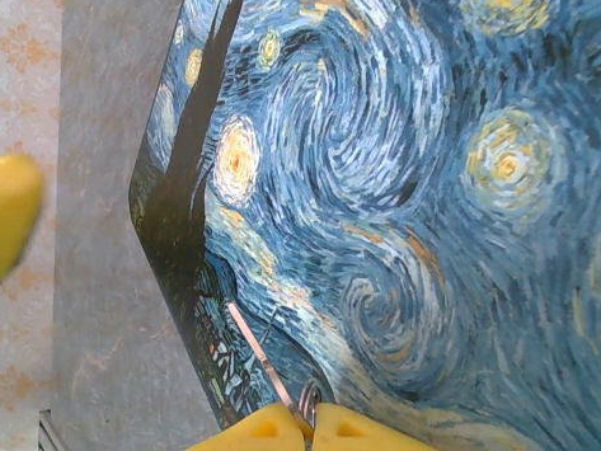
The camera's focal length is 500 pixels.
Q1. Please give distance of the key seen at (263, 355) from the spot at pixel (332, 87).
A) 21.0 inches
B) 5.0 inches
C) 10.3 inches
D) 2.5 inches
A1. D) 2.5 inches

Q2. Along the viewing direction, how far away is the spot at pixel (404, 23)?
A) 5.9 inches
B) 2.0 inches
C) 3.4 inches
A2. C) 3.4 inches

Q3. How far into the scene is the spot at pixel (159, 161), counting from the camera?
A) 6.5 inches
B) 10.5 inches
C) 16.9 inches
A3. A) 6.5 inches

